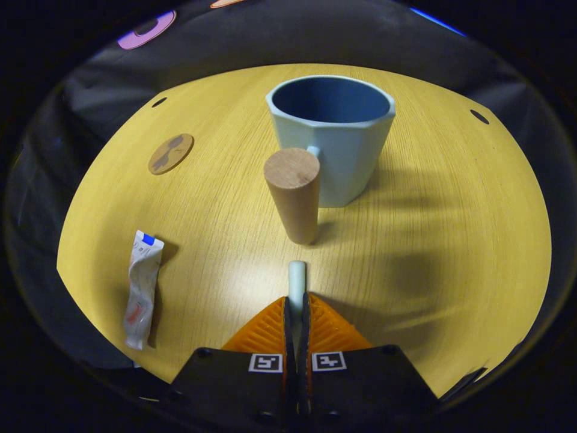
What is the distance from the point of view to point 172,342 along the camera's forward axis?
0.13m

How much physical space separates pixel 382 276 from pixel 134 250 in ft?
0.76

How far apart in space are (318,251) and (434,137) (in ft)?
0.77

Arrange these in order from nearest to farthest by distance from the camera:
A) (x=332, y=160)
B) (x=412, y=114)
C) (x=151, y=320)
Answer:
(x=332, y=160)
(x=151, y=320)
(x=412, y=114)

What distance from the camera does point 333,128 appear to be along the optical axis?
0.250 ft

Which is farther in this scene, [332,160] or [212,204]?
[212,204]

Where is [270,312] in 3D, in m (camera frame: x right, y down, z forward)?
(-0.012, 0.070, 0.111)

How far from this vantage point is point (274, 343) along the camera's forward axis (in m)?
0.08

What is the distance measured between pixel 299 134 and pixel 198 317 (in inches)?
7.08

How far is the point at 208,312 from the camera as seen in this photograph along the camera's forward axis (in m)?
0.14

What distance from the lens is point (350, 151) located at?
9.1cm

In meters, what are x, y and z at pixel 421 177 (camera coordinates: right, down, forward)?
(0.138, -0.048, 0.163)

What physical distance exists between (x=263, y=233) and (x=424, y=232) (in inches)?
5.65

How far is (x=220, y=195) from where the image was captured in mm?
187

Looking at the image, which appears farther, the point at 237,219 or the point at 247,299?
the point at 237,219

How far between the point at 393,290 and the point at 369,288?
0.02 m

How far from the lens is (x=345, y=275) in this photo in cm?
13.9

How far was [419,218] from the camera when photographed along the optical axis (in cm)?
14.7

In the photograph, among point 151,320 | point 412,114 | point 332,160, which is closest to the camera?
point 332,160

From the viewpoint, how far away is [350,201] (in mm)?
158

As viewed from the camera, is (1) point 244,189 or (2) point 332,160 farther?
(1) point 244,189

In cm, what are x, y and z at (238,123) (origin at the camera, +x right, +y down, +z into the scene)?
(-7.0, -14.8, 23.6)

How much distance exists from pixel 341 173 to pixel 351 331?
0.10m
